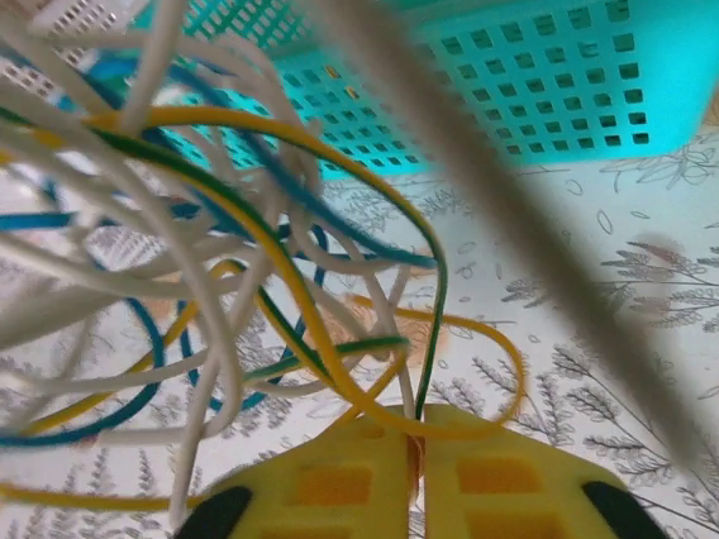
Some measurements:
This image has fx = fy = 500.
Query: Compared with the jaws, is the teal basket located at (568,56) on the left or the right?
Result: right
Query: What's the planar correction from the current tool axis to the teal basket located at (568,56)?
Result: 5.2 cm right, 6.0 cm up
